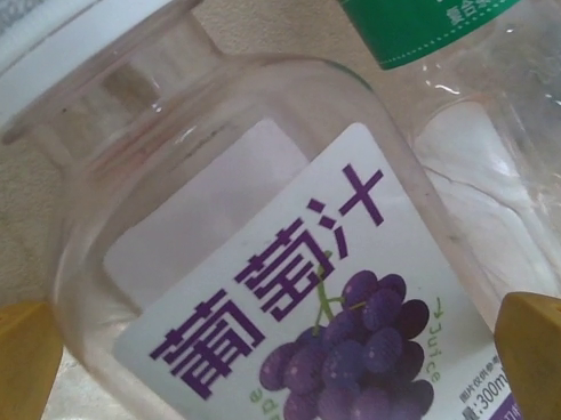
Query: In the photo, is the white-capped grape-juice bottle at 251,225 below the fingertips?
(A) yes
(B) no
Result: B
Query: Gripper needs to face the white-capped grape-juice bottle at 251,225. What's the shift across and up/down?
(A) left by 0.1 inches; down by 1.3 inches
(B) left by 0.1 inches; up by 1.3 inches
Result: B
